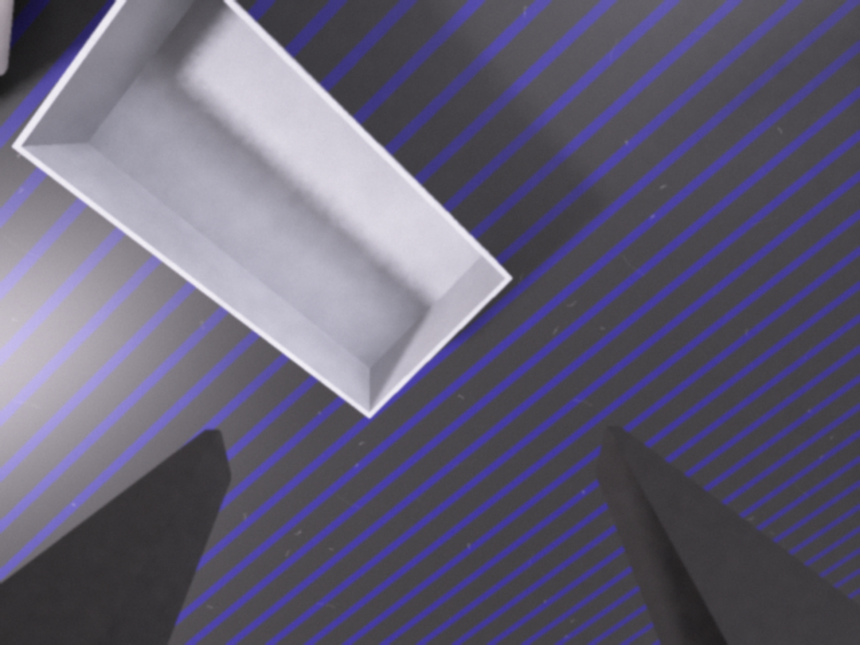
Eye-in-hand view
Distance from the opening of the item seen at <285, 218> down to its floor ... 0.04m
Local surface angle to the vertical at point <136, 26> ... 0 deg
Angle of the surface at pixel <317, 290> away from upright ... 90 deg
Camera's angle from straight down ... 22 deg
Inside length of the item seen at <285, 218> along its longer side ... 0.14m
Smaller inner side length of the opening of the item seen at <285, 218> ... 0.08m
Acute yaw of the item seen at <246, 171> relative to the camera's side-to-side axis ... 44 deg
